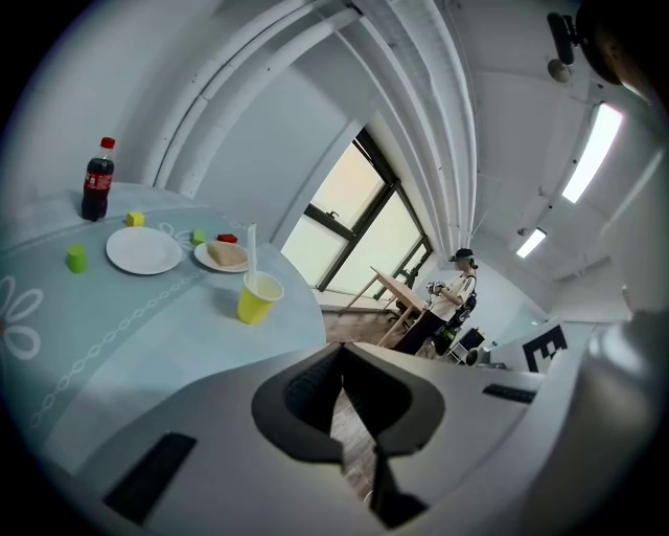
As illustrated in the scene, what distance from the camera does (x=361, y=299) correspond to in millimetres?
2729

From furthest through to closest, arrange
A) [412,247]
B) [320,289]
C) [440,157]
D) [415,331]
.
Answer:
[412,247], [320,289], [415,331], [440,157]

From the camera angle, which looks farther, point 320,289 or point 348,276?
point 348,276

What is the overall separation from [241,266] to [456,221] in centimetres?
266.2

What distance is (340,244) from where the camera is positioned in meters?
1.83

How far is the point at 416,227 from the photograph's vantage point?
8.523ft

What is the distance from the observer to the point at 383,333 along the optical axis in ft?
7.60

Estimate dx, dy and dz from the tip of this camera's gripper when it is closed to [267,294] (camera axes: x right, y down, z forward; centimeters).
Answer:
(-13.2, -0.7, 15.9)

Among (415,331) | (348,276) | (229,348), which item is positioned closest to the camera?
(229,348)

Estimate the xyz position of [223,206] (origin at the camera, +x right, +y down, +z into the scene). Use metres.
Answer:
(-0.609, -0.336, 0.712)

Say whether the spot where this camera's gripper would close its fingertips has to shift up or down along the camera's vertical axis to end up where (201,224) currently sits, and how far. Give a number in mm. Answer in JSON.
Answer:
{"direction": "up", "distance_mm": 190}

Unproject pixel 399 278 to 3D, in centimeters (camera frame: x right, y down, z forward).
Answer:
(138.9, 21.7, 330.6)

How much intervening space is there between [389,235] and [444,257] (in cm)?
213.4

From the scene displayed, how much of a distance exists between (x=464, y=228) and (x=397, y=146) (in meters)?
1.66

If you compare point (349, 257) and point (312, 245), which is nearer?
point (312, 245)

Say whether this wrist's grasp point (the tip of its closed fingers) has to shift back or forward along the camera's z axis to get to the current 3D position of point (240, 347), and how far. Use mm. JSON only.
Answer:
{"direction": "forward", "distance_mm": 95}

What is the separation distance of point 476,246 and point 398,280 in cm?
237.4

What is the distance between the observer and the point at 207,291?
0.791ft

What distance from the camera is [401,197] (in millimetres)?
1883

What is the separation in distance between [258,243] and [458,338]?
465.4 cm

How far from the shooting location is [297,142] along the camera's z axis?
736 mm

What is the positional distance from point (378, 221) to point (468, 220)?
1211 millimetres

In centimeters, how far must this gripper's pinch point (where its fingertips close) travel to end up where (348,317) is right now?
209.6

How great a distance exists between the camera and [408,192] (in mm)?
1783

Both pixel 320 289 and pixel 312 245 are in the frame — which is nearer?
pixel 312 245

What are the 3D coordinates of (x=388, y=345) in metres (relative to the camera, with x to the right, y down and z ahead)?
(0.730, 1.080, 2.029)

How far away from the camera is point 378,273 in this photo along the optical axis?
1.93m
